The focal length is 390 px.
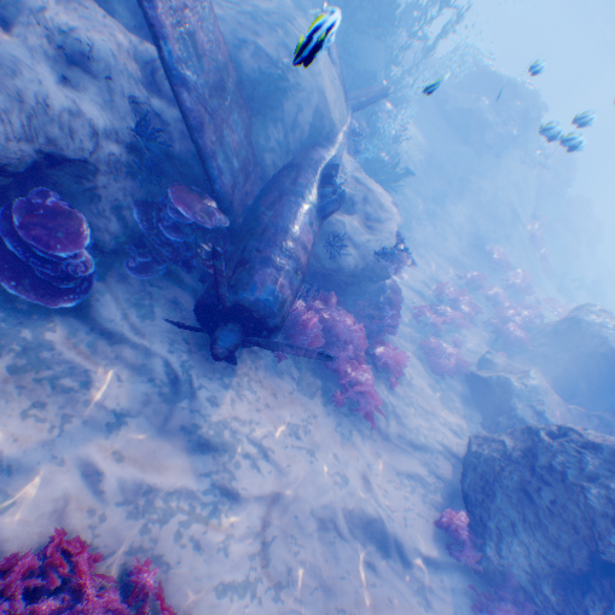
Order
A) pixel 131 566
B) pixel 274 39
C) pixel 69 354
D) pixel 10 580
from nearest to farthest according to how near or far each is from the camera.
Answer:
pixel 10 580 → pixel 131 566 → pixel 69 354 → pixel 274 39

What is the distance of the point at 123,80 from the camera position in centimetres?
595

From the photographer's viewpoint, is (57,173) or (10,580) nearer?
(10,580)

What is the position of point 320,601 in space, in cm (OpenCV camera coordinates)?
(18, 425, 533)

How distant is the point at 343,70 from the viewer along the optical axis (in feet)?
50.4

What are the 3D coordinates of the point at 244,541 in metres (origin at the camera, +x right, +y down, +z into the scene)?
(-0.89, 3.30, 5.18)

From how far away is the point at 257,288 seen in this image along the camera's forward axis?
613 centimetres

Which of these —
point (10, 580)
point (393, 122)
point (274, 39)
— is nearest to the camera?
point (10, 580)

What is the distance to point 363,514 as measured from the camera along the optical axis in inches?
271

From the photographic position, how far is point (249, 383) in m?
6.90

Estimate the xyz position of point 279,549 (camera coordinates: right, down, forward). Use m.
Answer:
(-0.42, 3.58, 5.46)

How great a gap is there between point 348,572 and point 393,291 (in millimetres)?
7650

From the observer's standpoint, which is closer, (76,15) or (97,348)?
(97,348)

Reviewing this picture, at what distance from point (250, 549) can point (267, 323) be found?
130 inches

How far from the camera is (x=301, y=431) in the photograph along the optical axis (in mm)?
7101

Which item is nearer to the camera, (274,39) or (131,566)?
(131,566)

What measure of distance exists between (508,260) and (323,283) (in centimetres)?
1509

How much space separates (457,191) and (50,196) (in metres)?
20.0

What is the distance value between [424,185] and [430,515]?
1603 cm

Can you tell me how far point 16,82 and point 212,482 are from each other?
224 inches

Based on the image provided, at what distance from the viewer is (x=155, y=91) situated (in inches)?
266

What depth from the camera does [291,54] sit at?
907 centimetres

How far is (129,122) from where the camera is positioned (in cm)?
590
